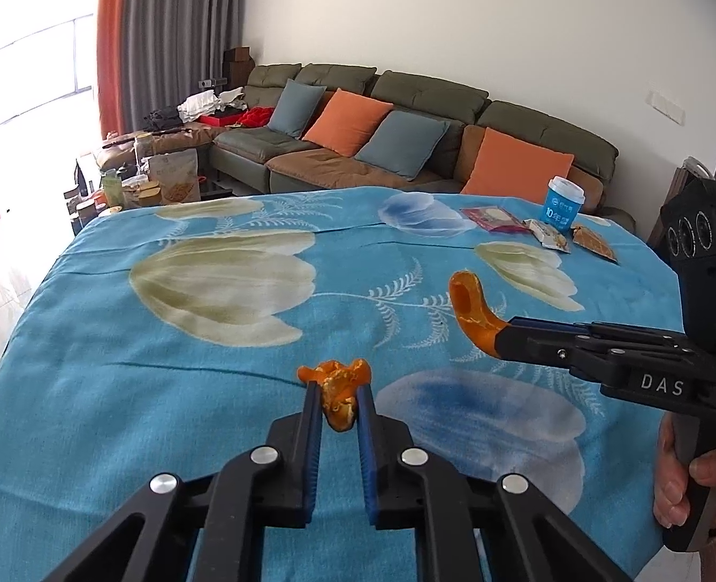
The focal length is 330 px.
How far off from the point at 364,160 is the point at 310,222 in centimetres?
141.5

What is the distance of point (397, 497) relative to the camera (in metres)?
0.067

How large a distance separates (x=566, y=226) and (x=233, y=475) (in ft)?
1.632

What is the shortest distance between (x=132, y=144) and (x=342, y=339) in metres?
2.357

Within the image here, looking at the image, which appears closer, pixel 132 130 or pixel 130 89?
pixel 130 89

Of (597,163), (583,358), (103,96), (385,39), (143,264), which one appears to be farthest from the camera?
(103,96)

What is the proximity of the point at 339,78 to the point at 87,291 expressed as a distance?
217.8 centimetres

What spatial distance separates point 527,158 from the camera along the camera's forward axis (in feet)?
3.857

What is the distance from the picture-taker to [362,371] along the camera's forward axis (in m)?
0.134

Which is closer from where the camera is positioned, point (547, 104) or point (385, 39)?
point (547, 104)

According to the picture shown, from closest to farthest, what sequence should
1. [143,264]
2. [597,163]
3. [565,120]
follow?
[143,264]
[597,163]
[565,120]

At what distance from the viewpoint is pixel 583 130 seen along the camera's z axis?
114.2cm

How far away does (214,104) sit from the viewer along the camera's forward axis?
2.257m

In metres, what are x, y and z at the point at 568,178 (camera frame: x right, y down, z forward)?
(0.885, -0.482, 1.120)

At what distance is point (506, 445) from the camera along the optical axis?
15.7 cm

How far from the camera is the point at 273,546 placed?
10.5 centimetres

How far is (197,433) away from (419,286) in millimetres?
193

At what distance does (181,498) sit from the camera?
0.058m

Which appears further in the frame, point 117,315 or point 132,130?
point 132,130

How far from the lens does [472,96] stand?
142.6cm

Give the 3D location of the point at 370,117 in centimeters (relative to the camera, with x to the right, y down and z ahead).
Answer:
(7.9, -93.7, 160.9)

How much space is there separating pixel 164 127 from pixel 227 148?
872 millimetres

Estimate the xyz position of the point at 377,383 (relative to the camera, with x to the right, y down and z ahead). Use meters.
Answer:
(0.011, 0.053, 0.183)
